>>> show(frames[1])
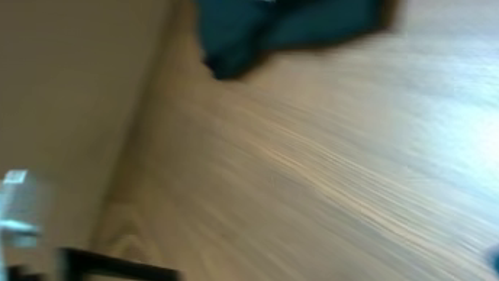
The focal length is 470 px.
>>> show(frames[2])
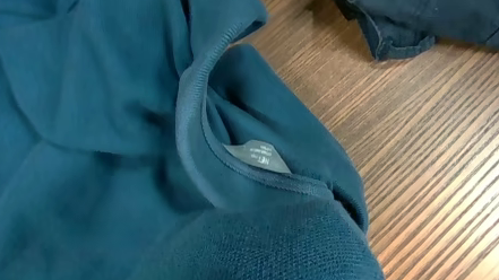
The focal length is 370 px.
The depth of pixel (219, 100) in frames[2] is 23 centimeters.
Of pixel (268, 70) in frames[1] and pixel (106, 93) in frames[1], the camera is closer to pixel (268, 70) in frames[1].
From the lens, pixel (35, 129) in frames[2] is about 24 centimeters away.
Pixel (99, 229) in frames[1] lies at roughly 81 centimeters from the camera.
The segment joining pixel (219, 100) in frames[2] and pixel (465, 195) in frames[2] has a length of 18 centimeters.
